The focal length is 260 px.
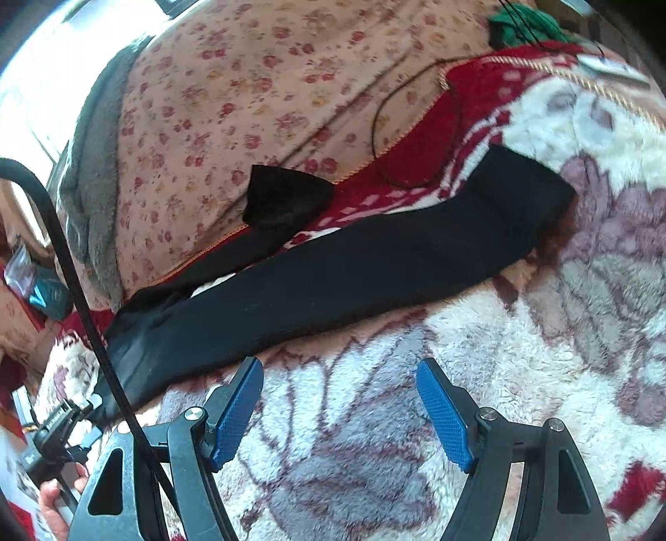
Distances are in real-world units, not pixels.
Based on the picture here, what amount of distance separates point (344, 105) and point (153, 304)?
41.2 centimetres

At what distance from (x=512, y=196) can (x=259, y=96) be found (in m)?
0.40

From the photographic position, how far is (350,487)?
99 mm

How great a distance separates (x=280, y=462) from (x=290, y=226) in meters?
0.24

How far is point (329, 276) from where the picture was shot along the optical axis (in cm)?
18.7

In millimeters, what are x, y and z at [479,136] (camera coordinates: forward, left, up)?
(186, -141, 154)

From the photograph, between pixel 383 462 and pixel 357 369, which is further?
pixel 357 369

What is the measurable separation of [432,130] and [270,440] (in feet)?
1.12

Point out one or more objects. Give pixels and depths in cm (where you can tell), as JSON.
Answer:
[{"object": "fleecy red-and-cream floral blanket", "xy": [562, 333]}, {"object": "pink flowered quilt", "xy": [258, 96], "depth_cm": 31.7}]

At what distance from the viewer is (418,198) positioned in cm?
23.7

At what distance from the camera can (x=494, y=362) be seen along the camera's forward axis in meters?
0.11

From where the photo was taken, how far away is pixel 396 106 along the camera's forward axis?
27.6 cm

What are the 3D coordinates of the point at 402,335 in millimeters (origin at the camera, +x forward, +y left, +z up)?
(143, -39, -23)

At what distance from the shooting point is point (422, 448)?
0.322 ft

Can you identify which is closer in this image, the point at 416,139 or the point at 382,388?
the point at 382,388

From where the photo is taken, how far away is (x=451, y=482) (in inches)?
3.22

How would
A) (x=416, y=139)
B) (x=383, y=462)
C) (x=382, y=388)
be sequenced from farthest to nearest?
(x=416, y=139) → (x=382, y=388) → (x=383, y=462)

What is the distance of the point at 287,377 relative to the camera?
0.512 ft
